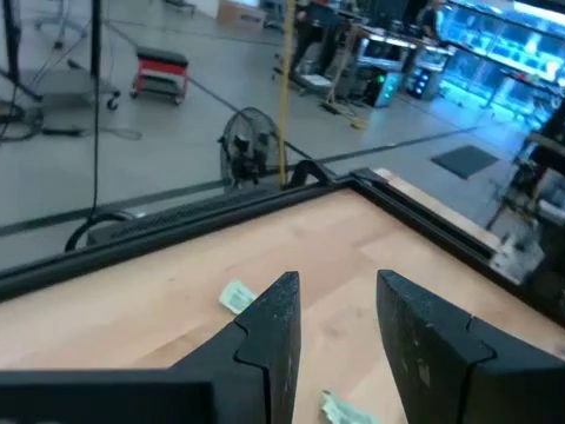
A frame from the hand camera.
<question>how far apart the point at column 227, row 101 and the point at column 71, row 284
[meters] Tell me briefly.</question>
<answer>~3.41 m</answer>
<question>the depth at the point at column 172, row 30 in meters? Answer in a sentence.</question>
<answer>It's roughly 5.23 m from the lens.</answer>
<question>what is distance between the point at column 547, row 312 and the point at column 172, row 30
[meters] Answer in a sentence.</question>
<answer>It's about 5.68 m.</answer>
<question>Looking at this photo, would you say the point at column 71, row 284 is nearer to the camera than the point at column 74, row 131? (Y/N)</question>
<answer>Y</answer>
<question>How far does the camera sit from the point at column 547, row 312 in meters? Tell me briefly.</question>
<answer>About 0.55 m.</answer>
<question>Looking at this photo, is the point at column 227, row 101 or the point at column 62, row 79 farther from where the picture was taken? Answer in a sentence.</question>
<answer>I think the point at column 227, row 101.</answer>
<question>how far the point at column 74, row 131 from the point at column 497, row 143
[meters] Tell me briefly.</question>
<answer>Just about 4.95 m.</answer>
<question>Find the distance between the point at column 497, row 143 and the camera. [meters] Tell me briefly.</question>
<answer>Roughly 5.00 m from the viewpoint.</answer>
